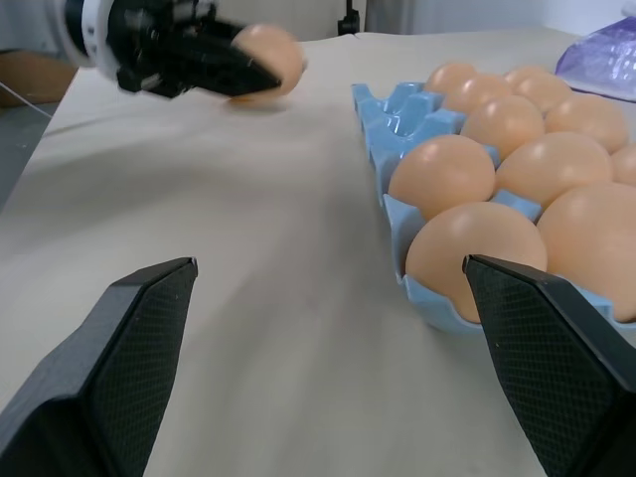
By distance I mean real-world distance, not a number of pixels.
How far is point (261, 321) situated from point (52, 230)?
0.432 feet

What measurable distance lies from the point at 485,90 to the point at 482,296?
19.0cm

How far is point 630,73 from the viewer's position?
0.393 metres

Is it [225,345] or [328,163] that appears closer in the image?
[225,345]

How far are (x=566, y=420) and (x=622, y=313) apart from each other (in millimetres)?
92

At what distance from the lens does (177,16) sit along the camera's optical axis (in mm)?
232

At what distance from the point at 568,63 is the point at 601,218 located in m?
0.386

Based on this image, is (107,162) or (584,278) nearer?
(584,278)

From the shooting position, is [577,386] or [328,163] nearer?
[577,386]

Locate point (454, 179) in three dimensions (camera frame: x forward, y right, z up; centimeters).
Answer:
(16.5, 6.0, 2.4)

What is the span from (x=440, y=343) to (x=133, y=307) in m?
0.106

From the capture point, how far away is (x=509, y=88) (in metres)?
0.248

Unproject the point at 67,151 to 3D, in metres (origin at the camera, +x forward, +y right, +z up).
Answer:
(0.282, -0.178, 0.062)

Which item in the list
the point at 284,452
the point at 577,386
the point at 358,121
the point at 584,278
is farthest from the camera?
the point at 358,121

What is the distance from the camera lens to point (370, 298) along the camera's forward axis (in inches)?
6.19

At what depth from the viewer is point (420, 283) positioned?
133 mm

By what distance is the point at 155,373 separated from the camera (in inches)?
2.90

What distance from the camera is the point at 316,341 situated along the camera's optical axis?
140mm

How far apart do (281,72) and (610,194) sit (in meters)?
0.192

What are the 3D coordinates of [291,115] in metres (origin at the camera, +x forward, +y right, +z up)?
(0.339, -0.018, 0.105)

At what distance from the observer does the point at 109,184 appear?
0.240 meters

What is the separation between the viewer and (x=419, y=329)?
0.143 meters

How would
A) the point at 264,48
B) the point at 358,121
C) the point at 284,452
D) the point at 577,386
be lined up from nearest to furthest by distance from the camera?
the point at 577,386
the point at 284,452
the point at 264,48
the point at 358,121
